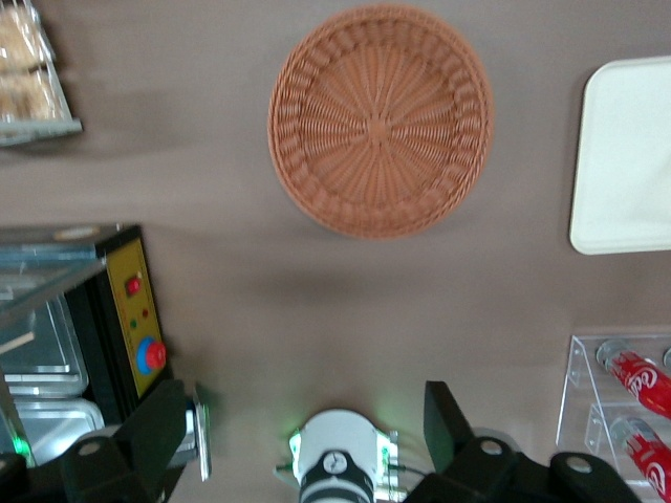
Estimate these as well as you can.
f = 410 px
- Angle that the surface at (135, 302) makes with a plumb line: 2 degrees
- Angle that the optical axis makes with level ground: 71 degrees
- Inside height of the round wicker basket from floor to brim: 0.046 meters
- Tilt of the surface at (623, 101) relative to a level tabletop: 1 degree
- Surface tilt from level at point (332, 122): 0 degrees
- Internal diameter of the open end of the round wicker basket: 0.275 meters
